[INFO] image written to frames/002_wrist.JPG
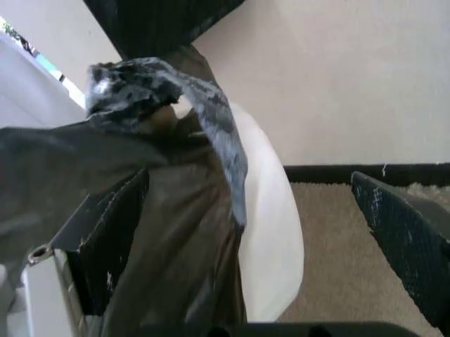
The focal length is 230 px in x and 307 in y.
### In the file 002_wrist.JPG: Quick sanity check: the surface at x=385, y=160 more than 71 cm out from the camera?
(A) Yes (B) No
(B) No

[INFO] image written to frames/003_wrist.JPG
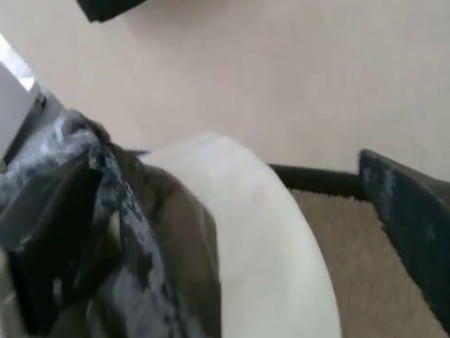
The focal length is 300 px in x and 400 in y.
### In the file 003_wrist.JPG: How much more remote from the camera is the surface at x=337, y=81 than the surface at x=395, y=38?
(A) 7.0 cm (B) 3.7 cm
(A) 7.0 cm

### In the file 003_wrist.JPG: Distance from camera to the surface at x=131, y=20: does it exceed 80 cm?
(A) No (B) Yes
(A) No

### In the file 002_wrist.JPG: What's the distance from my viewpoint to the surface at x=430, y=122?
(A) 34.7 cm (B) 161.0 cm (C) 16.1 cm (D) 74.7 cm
(A) 34.7 cm

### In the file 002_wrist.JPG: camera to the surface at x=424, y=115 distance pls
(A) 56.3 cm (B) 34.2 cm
(B) 34.2 cm

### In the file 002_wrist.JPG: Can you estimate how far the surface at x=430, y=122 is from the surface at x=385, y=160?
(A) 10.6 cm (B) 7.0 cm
(A) 10.6 cm

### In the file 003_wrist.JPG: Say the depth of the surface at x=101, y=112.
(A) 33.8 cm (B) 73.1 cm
(B) 73.1 cm

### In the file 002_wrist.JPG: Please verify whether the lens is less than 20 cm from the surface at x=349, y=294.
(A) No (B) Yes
(A) No

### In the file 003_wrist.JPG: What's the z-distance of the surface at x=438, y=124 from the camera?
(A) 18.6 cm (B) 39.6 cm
(B) 39.6 cm

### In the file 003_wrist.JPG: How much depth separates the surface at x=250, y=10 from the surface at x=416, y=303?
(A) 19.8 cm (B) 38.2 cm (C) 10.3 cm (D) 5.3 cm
(C) 10.3 cm

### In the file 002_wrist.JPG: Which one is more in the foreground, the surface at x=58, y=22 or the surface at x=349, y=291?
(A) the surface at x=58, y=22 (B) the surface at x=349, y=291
(B) the surface at x=349, y=291

